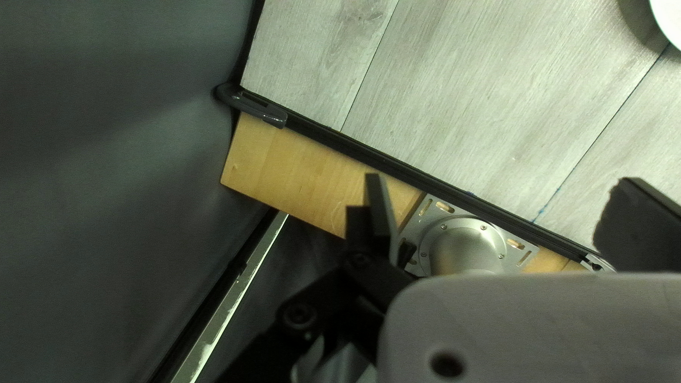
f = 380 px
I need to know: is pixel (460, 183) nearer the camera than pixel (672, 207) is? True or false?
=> false
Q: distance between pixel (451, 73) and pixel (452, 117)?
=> My estimate is 57 mm.
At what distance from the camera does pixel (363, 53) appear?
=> That's 496 mm.
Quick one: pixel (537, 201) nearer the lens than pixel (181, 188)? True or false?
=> false
